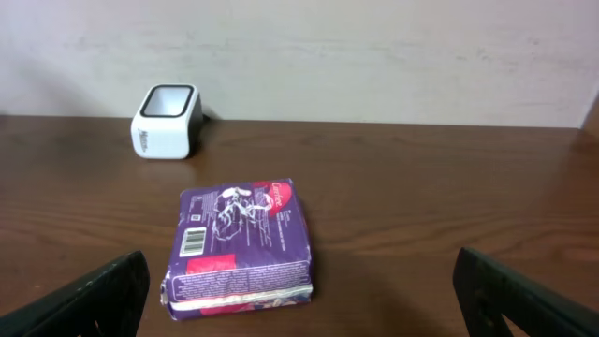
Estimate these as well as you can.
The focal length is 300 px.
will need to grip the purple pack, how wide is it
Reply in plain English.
Close to 10.7 cm.

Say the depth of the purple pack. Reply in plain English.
22.5 cm from the camera.

